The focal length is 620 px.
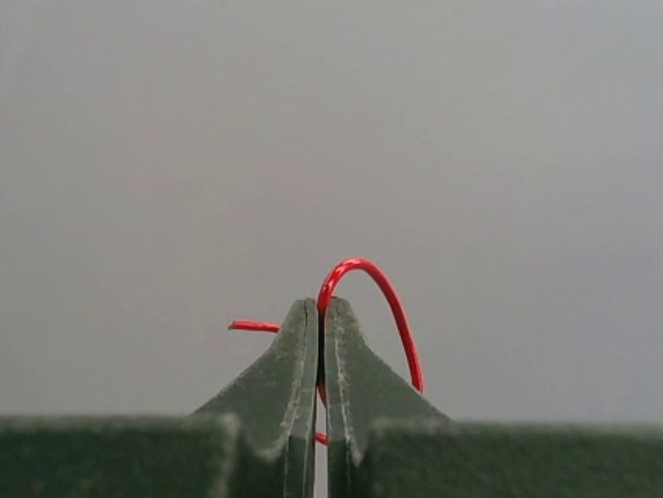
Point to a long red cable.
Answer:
[354,263]

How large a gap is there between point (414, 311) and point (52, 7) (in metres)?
0.422

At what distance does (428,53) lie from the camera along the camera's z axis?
0.536 metres

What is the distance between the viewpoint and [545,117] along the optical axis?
21.50 inches

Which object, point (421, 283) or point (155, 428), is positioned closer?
point (155, 428)

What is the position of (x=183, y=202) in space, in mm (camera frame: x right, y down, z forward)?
(-134, -42, 553)

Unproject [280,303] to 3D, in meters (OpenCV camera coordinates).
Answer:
(-0.048, 0.050, 0.568)

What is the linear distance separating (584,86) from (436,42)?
139 millimetres

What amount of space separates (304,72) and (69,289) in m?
0.293

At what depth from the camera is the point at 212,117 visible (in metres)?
0.542

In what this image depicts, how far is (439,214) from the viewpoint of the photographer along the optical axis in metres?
0.557

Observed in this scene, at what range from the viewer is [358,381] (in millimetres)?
93

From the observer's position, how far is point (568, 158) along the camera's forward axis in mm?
551

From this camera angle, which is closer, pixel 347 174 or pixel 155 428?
pixel 155 428

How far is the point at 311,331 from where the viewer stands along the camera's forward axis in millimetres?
119

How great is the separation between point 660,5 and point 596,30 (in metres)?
0.061

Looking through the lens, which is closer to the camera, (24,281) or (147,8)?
(147,8)

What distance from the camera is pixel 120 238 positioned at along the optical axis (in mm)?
557
